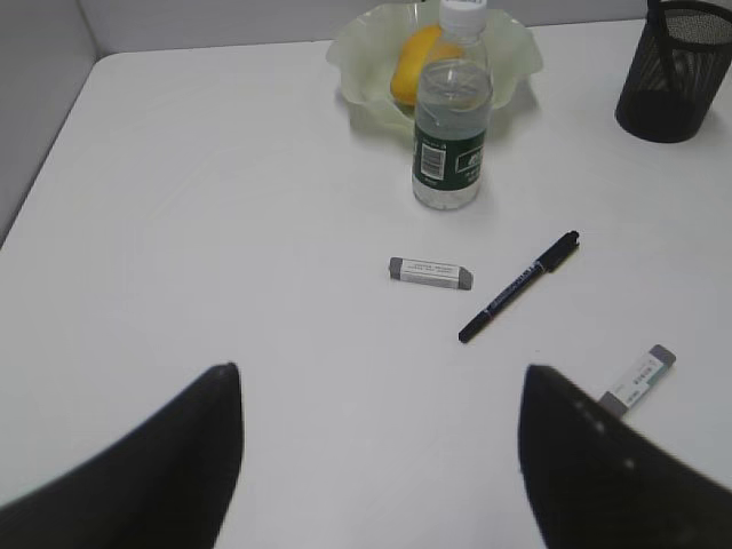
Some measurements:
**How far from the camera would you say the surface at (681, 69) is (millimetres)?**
487 mm

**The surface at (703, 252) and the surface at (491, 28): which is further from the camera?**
the surface at (491, 28)

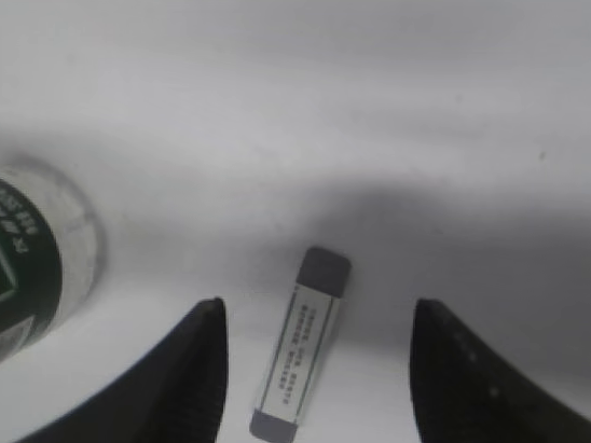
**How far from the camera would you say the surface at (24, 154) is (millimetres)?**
178 mm

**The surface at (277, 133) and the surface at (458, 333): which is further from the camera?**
the surface at (277, 133)

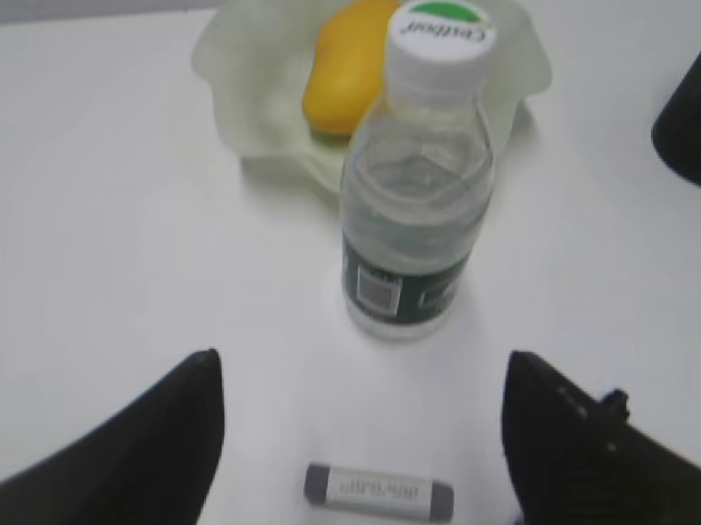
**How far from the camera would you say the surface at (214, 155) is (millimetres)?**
351 mm

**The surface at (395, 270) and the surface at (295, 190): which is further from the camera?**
the surface at (295, 190)

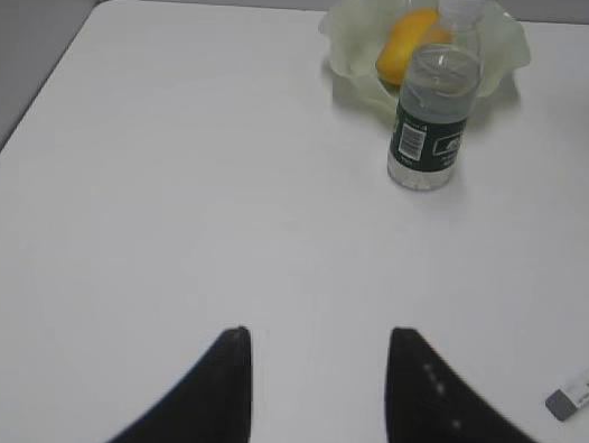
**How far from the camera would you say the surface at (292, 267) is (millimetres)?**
429 mm

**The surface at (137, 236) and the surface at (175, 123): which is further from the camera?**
the surface at (175, 123)

